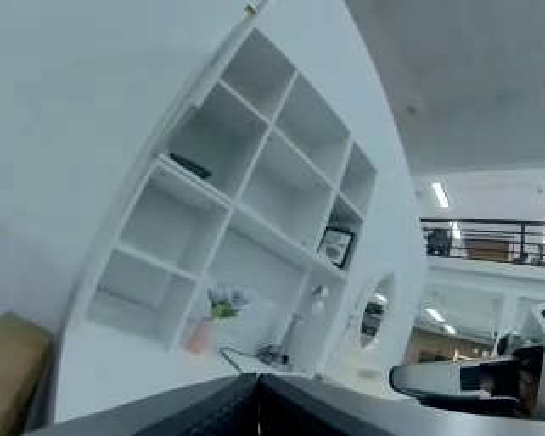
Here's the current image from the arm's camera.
camera range to the surface at (313, 267) (inches)	45.6
depth order the surface at (141, 83) vs the surface at (275, 65) - farther	surface at (275, 65)
the surface at (141, 83) / the surface at (326, 404) distance (inches)	41.4
